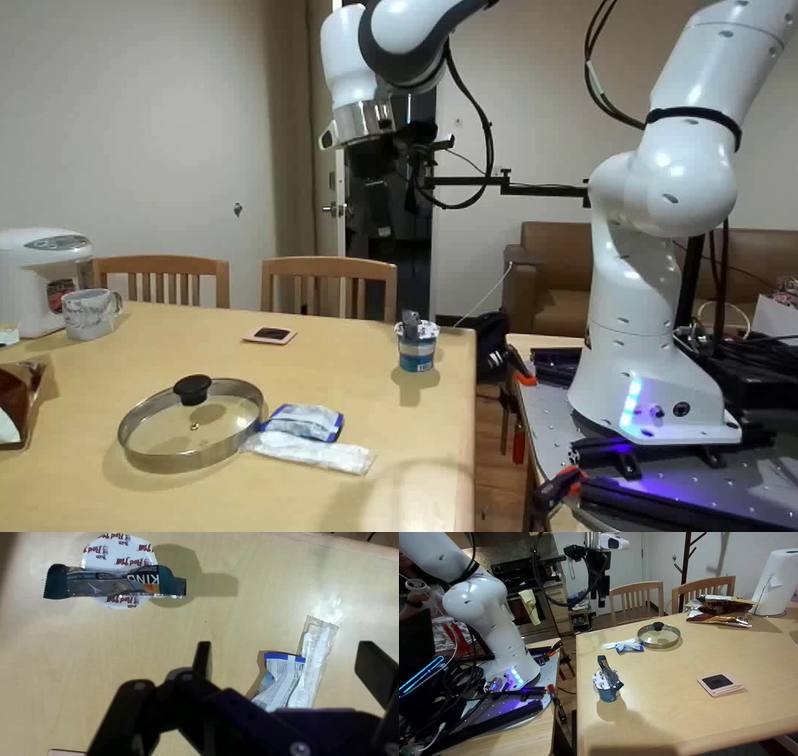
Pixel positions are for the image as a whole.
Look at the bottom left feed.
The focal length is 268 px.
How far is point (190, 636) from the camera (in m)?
0.443
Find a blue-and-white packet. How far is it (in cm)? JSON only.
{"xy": [279, 680], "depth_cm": 44.2}
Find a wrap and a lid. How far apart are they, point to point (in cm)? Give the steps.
Wrap: pixel (113, 582), depth: about 31.9 cm
Lid: pixel (116, 553), depth: about 33.6 cm
Difference in the image plane: about 3.9 cm
Depth difference = 33.6 - 31.9 = 1.7 cm
Total distance = sqrt(difference in the image plane^2 + depth difference^2) = sqrt(3.9^2 + 1.7^2) = 4.3 cm
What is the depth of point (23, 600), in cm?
41.6
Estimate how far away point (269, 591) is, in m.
0.440
